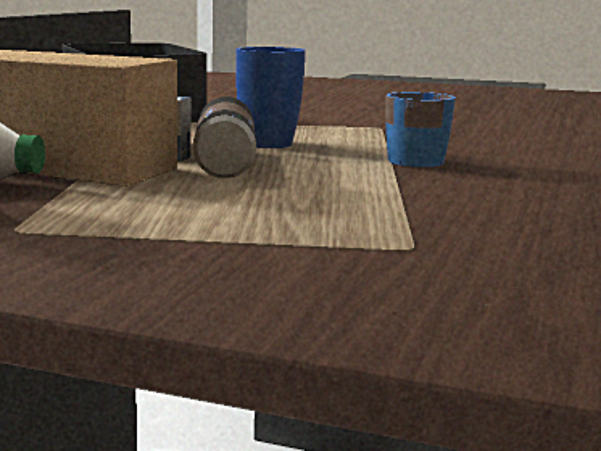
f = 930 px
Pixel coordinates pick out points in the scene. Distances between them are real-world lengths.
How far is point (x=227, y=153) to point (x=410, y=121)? around 17 cm
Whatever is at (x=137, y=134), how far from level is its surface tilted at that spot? around 90°
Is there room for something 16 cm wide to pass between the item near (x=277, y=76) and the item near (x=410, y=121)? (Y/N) N
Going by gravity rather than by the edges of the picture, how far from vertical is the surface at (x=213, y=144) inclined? around 0°
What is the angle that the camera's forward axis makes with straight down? around 75°
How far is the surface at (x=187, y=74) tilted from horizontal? around 90°
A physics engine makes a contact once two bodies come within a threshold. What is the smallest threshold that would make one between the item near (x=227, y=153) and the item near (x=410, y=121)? around 12 cm
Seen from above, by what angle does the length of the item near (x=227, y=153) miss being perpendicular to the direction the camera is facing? around 86°
